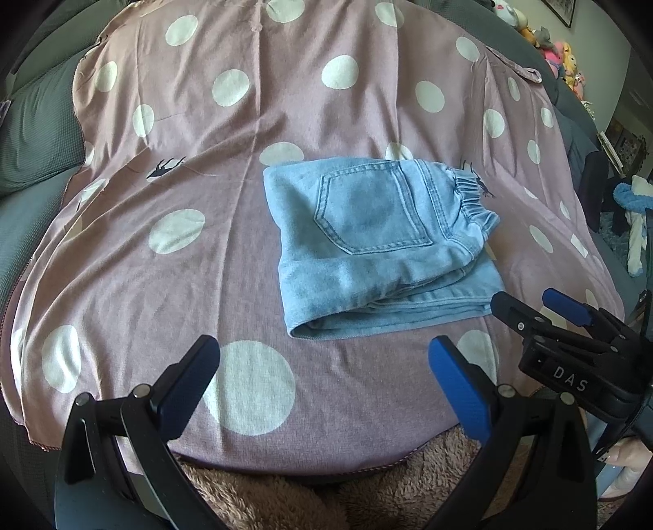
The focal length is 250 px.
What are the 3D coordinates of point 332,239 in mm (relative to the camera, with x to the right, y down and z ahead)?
(4, -24, 218)

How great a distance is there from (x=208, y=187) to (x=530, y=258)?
19.17 inches

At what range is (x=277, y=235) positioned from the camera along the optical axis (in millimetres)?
248

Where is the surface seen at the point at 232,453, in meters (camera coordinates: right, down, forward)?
(-0.065, 0.128, 0.127)

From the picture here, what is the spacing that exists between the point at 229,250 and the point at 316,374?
0.461ft

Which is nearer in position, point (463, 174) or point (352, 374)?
point (352, 374)

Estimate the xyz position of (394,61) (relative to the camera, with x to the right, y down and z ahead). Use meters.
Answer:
(0.119, -0.361, 0.319)

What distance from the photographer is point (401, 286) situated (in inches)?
7.32

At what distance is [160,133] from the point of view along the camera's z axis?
0.348 m

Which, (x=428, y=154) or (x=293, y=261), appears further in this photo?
(x=428, y=154)

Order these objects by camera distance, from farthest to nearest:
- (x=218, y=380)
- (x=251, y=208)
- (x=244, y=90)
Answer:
1. (x=244, y=90)
2. (x=251, y=208)
3. (x=218, y=380)

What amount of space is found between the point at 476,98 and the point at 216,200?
1.818 ft

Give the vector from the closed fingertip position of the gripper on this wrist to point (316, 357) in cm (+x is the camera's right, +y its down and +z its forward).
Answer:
(-0.8, 3.3, 4.8)

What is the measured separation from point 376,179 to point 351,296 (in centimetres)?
13.4

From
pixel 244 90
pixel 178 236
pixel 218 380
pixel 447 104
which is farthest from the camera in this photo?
pixel 447 104

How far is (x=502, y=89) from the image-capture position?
14.97 inches

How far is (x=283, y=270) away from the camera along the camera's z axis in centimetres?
18.0

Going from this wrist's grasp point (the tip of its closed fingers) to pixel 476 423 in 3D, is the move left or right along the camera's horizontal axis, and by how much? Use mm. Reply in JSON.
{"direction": "right", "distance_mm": 48}

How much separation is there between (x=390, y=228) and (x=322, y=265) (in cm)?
9.2

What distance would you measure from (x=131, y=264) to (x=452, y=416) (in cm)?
33.4

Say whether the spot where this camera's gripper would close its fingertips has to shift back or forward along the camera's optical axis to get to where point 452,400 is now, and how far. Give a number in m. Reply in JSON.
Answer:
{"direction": "back", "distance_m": 0.054}

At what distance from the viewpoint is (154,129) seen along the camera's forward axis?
0.343 metres

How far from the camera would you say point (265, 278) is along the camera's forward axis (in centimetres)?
21.5

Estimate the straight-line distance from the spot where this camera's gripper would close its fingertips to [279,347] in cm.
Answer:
6.6

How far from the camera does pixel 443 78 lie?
358 millimetres

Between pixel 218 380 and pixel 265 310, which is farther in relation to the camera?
pixel 265 310

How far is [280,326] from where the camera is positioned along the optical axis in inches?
7.48
